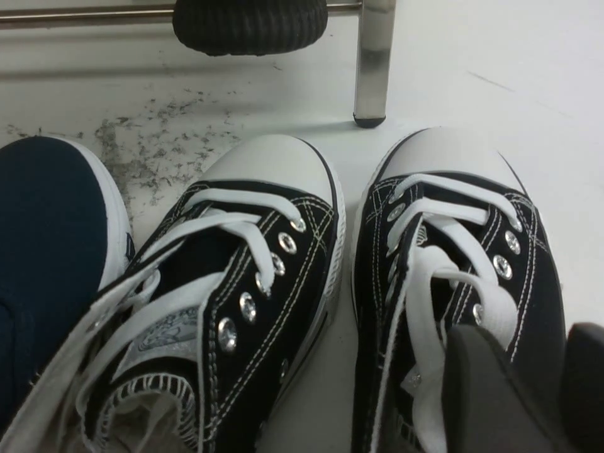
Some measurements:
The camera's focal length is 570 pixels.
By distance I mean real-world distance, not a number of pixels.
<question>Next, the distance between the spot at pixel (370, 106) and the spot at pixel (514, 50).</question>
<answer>174 millimetres</answer>
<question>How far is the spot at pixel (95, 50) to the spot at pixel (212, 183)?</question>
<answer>295 millimetres</answer>
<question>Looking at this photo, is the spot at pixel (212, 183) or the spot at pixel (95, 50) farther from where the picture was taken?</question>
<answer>the spot at pixel (95, 50)</answer>
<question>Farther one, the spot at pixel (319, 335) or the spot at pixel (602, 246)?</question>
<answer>the spot at pixel (602, 246)</answer>
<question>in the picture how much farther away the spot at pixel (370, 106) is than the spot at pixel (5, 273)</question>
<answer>173 millimetres</answer>
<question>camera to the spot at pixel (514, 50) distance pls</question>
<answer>485 millimetres</answer>
